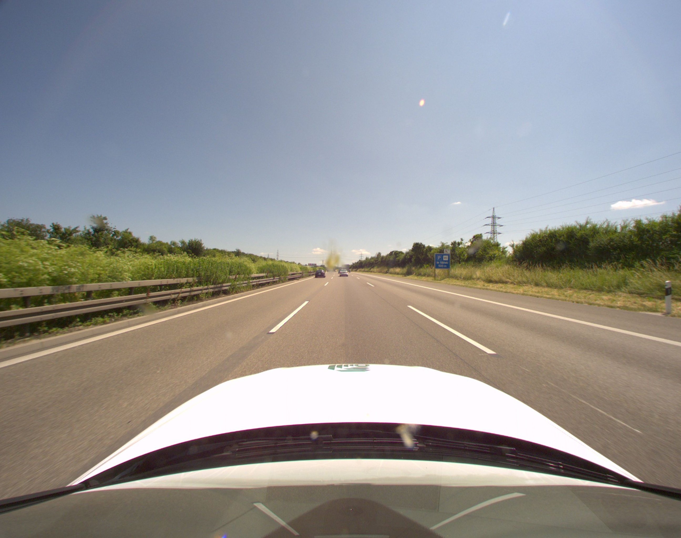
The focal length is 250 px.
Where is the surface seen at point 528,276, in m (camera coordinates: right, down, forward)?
(13.98, 0.67, 19.46)

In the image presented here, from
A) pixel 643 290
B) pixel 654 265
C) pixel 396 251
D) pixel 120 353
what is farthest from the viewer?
pixel 396 251

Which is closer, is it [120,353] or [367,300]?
[120,353]

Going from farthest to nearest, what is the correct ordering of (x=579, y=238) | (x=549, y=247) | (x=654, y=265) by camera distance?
1. (x=549, y=247)
2. (x=579, y=238)
3. (x=654, y=265)

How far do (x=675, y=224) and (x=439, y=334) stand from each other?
16.7m

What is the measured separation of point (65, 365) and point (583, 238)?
25.0 m

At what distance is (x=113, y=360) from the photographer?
14.5 feet

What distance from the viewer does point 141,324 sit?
24.3 ft

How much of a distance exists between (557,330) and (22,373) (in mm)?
10413

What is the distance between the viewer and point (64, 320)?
21.3 feet

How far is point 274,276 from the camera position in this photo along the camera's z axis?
23.2m

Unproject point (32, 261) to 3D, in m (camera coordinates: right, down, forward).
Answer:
(-7.03, -0.13, 5.72)

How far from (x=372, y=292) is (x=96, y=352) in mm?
13667

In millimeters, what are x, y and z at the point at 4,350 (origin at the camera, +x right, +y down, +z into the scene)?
(-6065, 1463, 4537)

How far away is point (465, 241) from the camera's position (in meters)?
38.0

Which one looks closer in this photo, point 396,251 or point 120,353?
point 120,353

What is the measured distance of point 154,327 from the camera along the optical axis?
700 centimetres

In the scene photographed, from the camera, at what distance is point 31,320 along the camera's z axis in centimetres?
538

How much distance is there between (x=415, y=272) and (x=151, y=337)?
45.4 meters

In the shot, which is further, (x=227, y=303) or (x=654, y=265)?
(x=654, y=265)

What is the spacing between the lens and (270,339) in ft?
18.6

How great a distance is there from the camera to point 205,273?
472 inches

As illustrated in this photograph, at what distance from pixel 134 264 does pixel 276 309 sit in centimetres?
497
